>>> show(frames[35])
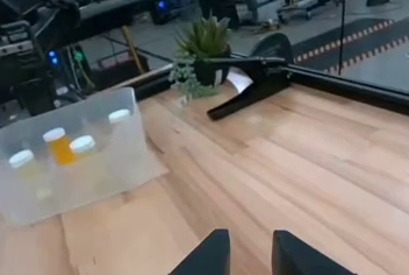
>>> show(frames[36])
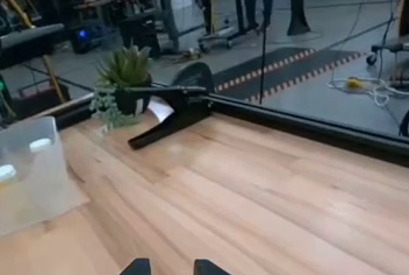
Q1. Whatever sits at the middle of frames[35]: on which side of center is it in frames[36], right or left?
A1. Left

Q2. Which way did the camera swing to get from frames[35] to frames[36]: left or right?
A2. Right

